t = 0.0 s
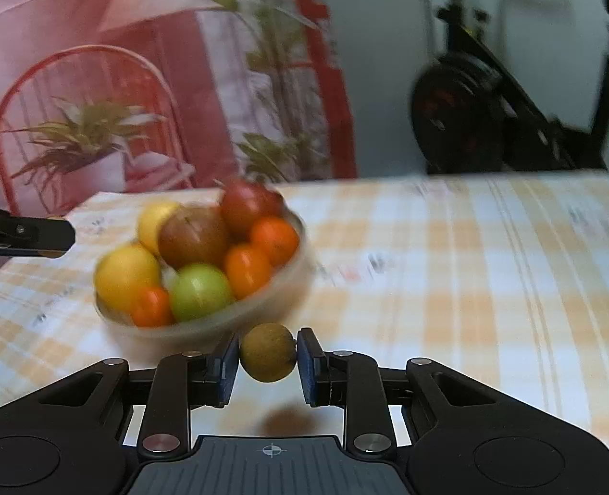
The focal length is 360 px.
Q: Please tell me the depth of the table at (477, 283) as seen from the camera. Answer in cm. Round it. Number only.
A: 24
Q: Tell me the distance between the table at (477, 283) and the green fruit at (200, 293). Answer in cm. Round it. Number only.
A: 20
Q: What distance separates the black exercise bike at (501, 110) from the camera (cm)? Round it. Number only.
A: 98
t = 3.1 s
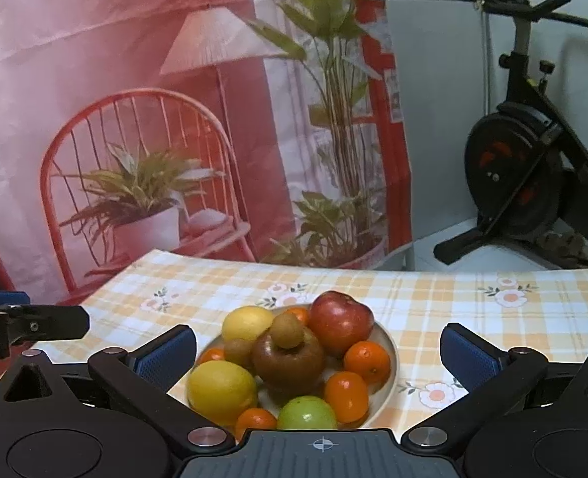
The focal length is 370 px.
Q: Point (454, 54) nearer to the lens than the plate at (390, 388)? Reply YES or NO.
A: NO
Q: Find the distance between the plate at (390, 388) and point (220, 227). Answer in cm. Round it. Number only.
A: 60
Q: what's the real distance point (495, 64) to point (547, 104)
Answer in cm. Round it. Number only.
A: 51
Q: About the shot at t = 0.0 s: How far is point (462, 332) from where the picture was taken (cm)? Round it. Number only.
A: 21
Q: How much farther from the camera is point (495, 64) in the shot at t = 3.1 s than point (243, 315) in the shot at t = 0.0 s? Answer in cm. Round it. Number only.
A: 106
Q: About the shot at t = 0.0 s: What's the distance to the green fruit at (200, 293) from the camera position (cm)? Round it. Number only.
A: 22
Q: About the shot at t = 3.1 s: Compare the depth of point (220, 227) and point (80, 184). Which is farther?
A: point (220, 227)
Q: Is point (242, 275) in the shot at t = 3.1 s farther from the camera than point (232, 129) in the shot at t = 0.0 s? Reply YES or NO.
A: NO
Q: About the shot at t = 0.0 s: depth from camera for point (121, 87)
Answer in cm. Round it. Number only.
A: 62
